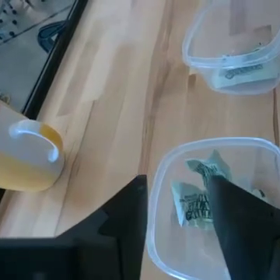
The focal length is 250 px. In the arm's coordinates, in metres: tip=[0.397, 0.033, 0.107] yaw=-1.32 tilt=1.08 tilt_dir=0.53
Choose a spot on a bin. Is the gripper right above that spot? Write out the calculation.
Bin: at (171, 242)
Going straight down, the gripper lands at: (234, 244)
Gap right in the image ≈ -0.050 m
Gap up in the image ≈ 0.008 m
Image right, in the arm's axes = (cos(yaw), sin(yaw)) = (cos(-1.32), sin(-1.32)) = (0.248, -0.969)
Image up, in the arm's axes = (-sin(yaw), cos(yaw)) = (0.969, 0.248)
Move = gap right × image right + gap up × image up = -0.050 × (0.248, -0.969) + 0.008 × (0.969, 0.248) = (-0.005, 0.050) m
Target = tip + move = (0.397, 0.033) + (-0.005, 0.050) = (0.392, 0.083) m
Length of the move = √((-0.005)² + 0.050²) = 0.050 m
Lined up (within 0.02 m)? 0.050 ≥ 0.02, so no
